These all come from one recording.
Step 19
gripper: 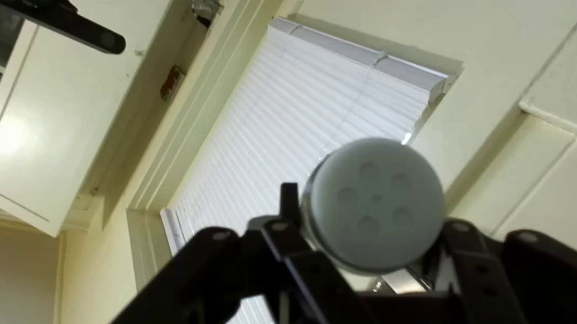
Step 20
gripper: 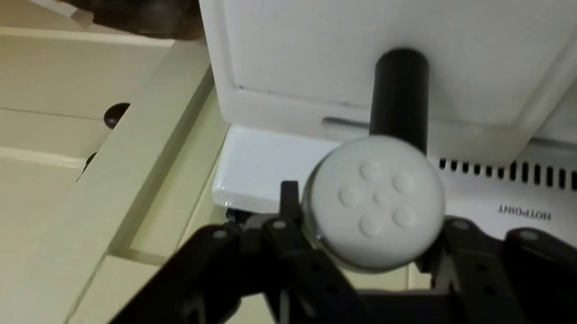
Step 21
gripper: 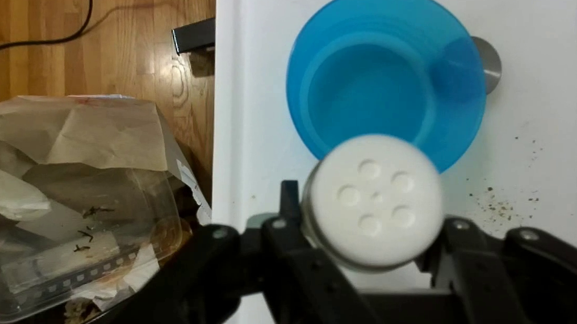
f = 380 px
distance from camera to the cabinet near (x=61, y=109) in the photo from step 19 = 127.4 cm
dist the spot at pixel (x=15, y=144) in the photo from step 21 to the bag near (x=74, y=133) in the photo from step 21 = 8.4 cm
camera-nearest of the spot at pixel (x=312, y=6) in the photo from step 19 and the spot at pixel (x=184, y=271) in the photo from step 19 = the spot at pixel (x=184, y=271) in the photo from step 19
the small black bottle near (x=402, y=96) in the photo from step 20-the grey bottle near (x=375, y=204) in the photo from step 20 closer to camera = the grey bottle
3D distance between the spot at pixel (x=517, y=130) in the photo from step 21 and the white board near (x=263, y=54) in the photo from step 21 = 19.1 cm
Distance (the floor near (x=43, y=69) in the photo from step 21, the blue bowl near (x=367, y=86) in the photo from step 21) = 130.1 cm
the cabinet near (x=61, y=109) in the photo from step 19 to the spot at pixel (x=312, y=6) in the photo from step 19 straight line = 89.5 cm
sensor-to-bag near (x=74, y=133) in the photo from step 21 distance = 41.7 cm
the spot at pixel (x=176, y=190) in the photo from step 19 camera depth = 133.1 cm
